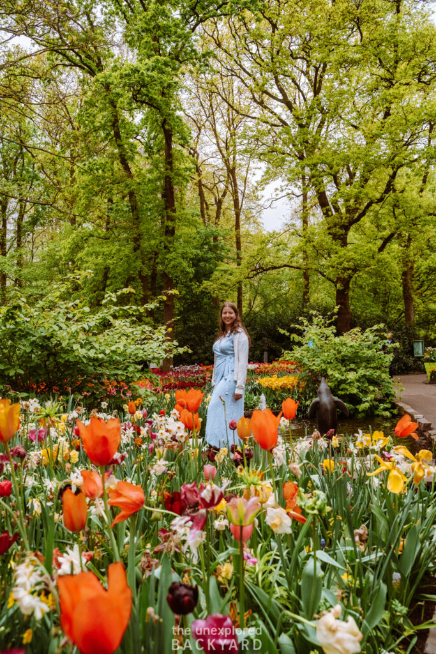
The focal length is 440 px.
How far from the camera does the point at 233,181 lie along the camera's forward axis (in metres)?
22.3

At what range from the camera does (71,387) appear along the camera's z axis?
5.15 m

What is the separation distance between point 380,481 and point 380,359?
255 inches

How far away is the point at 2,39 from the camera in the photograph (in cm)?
586

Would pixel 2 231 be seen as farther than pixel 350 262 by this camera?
Yes

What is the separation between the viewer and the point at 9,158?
18.2 metres

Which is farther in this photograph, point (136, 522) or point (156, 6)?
point (156, 6)

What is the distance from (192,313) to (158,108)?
31.3ft

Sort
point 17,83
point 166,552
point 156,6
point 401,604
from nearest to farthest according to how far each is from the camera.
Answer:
point 166,552, point 401,604, point 17,83, point 156,6

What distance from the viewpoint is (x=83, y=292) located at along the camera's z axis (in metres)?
14.6

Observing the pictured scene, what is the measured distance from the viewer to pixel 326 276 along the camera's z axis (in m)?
14.4

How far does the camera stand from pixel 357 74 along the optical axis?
48.2 ft

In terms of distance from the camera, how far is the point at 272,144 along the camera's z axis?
1516 centimetres

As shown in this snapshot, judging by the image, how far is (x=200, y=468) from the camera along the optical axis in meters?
1.91

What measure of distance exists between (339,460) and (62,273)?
53.9ft

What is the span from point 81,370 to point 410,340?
14870mm

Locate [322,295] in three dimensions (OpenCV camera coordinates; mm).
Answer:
(5208, -1582, 22172)

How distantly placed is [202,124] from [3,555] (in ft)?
76.5

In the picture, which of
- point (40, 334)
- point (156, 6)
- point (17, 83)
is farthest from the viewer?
point (156, 6)

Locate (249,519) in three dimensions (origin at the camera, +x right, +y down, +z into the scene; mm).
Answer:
(60, 362, 833)

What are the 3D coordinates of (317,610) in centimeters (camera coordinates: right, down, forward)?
(25, 72, 113)

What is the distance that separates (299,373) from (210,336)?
1107 cm

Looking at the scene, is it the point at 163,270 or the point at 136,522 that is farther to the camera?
the point at 163,270
